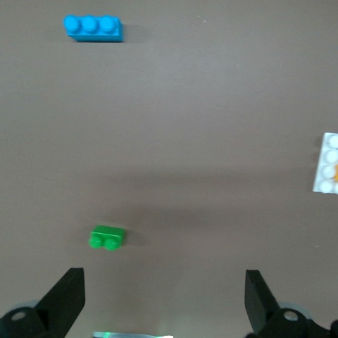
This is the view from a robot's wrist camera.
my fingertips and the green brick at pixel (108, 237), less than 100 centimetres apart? Yes.
